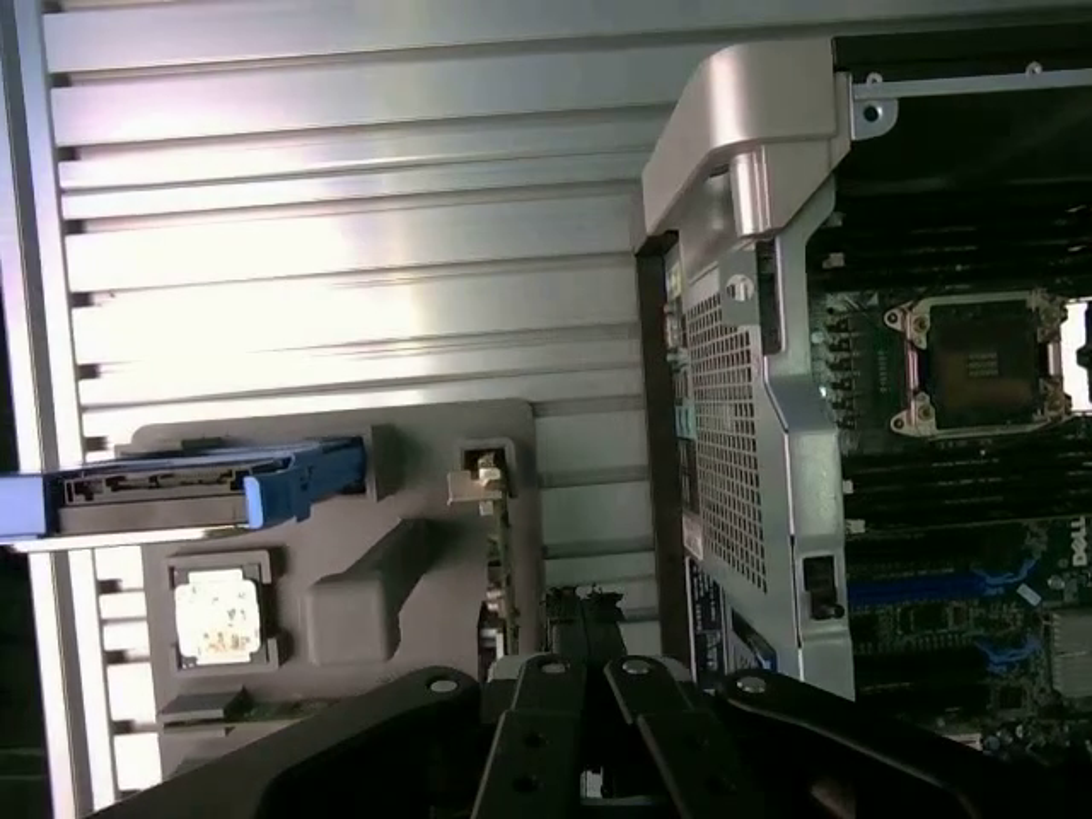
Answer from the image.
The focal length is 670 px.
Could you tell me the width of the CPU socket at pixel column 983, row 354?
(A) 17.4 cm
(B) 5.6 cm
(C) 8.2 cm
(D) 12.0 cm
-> (C)
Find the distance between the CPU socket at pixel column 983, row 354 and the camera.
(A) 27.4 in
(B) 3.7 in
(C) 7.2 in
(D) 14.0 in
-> (D)
